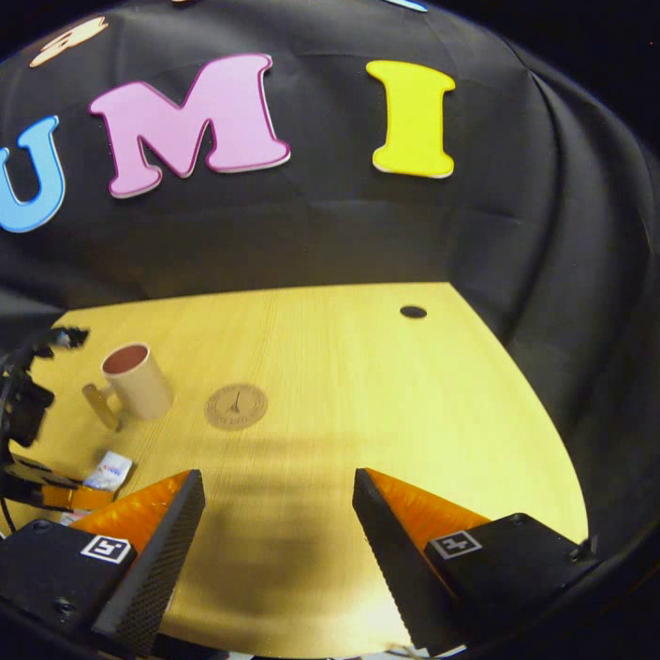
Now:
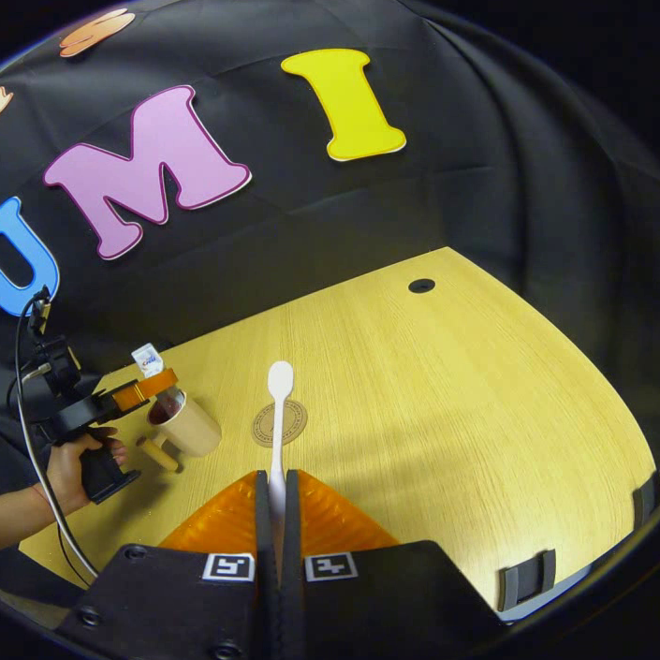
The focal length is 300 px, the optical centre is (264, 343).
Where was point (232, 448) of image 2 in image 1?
[180, 420]
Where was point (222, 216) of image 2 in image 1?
[244, 187]
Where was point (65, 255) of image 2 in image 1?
[76, 181]
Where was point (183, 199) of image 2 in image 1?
[213, 159]
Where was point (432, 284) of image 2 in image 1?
[423, 313]
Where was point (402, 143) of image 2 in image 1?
[447, 172]
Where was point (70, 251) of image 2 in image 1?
[83, 179]
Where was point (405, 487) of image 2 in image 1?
[348, 491]
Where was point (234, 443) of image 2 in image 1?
[183, 415]
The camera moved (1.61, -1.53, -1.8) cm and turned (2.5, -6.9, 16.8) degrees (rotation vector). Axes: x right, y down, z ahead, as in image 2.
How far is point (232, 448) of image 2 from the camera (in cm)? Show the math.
In image 1: (180, 420)
Lens distortion: too large to triangulate
Estimated depth: about 42.7 cm
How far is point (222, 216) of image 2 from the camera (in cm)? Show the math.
In image 1: (244, 187)
Lens distortion: too large to triangulate
Estimated depth: about 54.1 cm
